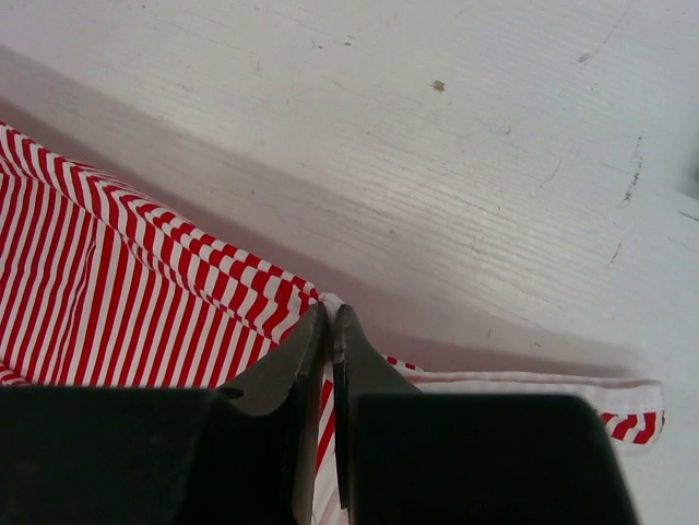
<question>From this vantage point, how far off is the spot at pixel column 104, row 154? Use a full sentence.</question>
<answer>Looking through the camera, the spot at pixel column 104, row 154 is about 261 mm away.</answer>
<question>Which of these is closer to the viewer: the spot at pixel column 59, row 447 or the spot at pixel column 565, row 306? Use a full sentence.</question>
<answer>Between the spot at pixel column 59, row 447 and the spot at pixel column 565, row 306, the one that comes first in depth is the spot at pixel column 59, row 447.</answer>
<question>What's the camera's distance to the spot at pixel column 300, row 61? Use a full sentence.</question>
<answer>The camera sees the spot at pixel column 300, row 61 at a depth of 239 mm.</answer>
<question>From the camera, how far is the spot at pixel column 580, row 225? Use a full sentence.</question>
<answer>The z-distance from the camera to the spot at pixel column 580, row 225 is 222 mm.</answer>
